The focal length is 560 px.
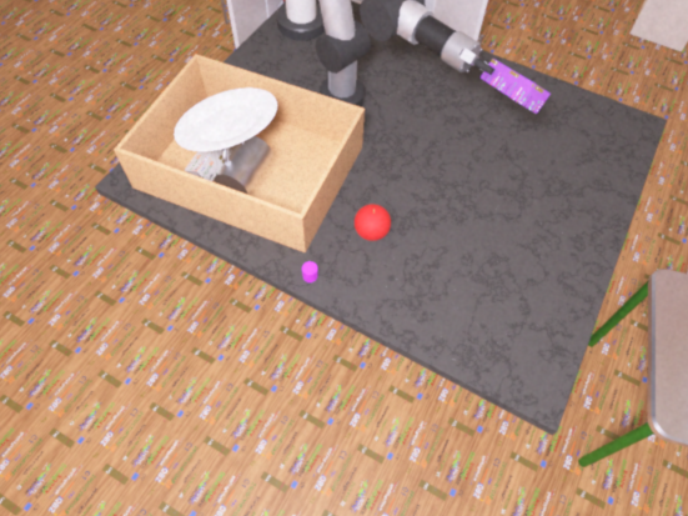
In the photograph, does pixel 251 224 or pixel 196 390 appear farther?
pixel 196 390

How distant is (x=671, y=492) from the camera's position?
1.57 metres

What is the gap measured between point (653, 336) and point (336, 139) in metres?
0.88

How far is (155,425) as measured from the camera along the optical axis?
65.23 inches

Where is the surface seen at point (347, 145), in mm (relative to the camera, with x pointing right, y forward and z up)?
(8, 1127, 228)

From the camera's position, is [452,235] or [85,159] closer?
[452,235]

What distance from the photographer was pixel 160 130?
1.19m

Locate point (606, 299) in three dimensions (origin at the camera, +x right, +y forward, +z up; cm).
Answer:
(89.0, 187.6, -13.9)

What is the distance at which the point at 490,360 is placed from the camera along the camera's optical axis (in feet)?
3.30

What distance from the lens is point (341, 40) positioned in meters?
1.15

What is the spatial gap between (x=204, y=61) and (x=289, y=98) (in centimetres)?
20.5

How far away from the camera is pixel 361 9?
99.2cm

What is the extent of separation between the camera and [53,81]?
235.4 cm

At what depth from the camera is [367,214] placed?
1082 millimetres

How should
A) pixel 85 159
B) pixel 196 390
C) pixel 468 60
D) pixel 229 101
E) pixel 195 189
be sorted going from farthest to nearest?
1. pixel 85 159
2. pixel 196 390
3. pixel 229 101
4. pixel 195 189
5. pixel 468 60

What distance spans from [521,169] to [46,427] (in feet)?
4.88

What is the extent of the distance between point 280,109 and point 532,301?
67.9cm
